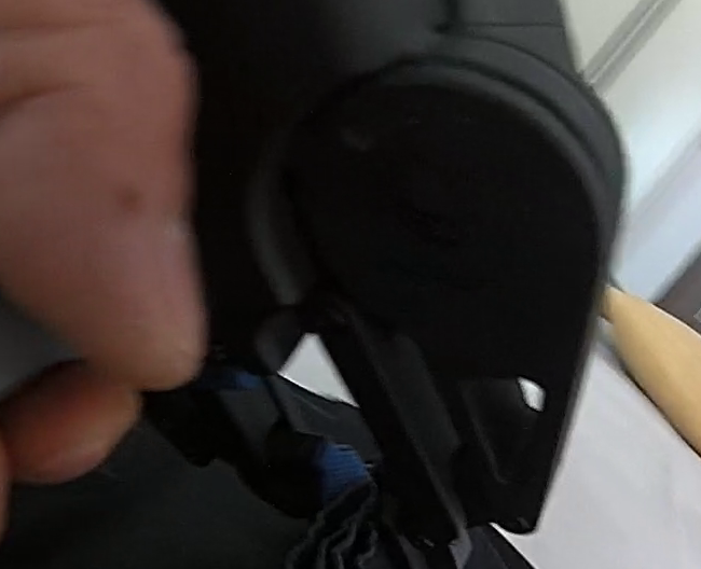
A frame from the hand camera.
> ok so pixel (x=67, y=10) and pixel (x=685, y=126), which one is further away from the camera in this shot
Tell me briefly.
Pixel (x=685, y=126) is further.
> dist pixel (x=685, y=126) to pixel (x=667, y=170), in feet? Tell me briefly.
Roughly 0.8 feet in a straight line.
> Check: pixel (x=667, y=170) nearer than 5 feet to camera?
no
> depth of pixel (x=675, y=227)
Measure in feet. Tell me briefly.
Pixel (x=675, y=227) sits about 10.8 feet away.
> Roughly how far is pixel (x=675, y=227) from pixel (x=67, y=10) in the actual scene, in feet? Tell me briefly.
About 12.1 feet, straight-line.
